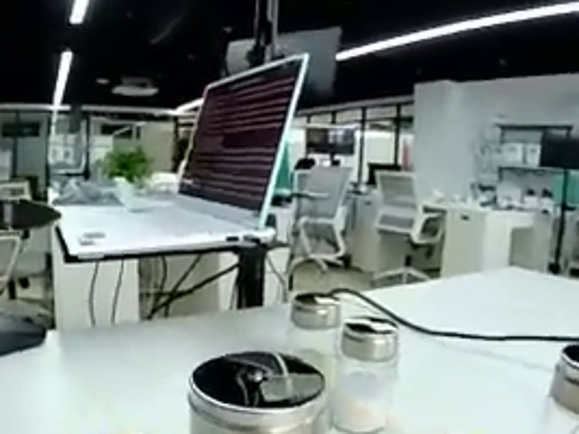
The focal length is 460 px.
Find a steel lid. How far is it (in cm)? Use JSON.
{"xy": [256, 400], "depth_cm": 15.6}
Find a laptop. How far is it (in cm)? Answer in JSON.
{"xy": [226, 179], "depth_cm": 69.3}
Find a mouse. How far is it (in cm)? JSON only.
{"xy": [1, 335], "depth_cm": 42.1}
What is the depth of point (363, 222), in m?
4.229
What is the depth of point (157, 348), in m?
0.497
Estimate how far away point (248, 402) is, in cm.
15.5
